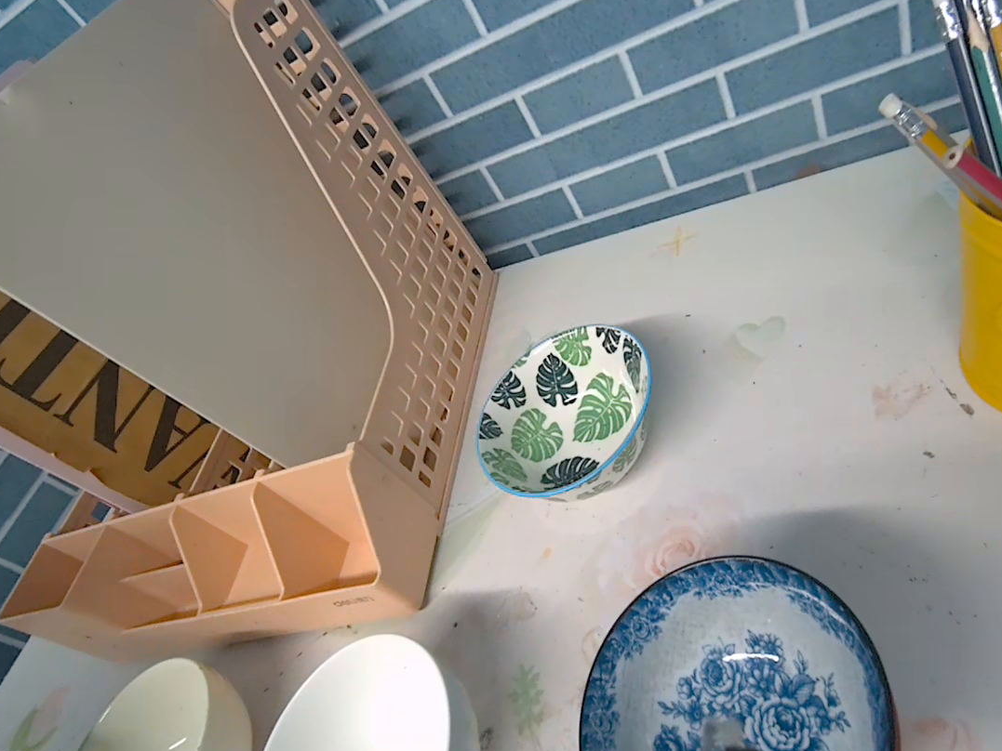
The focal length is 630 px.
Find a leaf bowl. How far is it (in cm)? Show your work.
Location: (562, 419)
Edges: (554, 499), (571, 328)
Size in the image = √((571 − 554)² + (499 − 328)²) = 172 px
Real size ≈ 11.1 cm
Distance = focal length × real size ÷ size in the image = 630 × 11.1 ÷ 172 = 40.7 cm
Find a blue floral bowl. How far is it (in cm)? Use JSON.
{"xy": [742, 644], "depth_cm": 28.2}
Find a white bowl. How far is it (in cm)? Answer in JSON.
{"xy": [376, 730], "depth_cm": 34.8}
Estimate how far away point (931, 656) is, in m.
0.280
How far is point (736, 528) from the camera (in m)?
0.356
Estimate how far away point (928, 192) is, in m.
0.437
